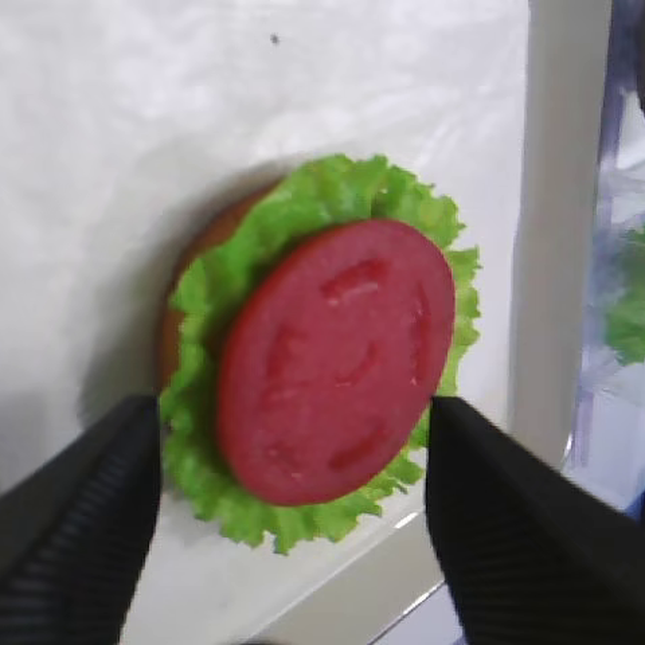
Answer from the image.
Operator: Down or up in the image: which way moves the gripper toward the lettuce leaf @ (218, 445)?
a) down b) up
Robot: a
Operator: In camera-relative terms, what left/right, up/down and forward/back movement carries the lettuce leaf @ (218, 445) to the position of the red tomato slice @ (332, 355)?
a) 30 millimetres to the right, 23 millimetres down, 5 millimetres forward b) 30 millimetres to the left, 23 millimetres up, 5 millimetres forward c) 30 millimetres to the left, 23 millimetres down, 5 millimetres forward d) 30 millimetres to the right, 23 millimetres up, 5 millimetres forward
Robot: d
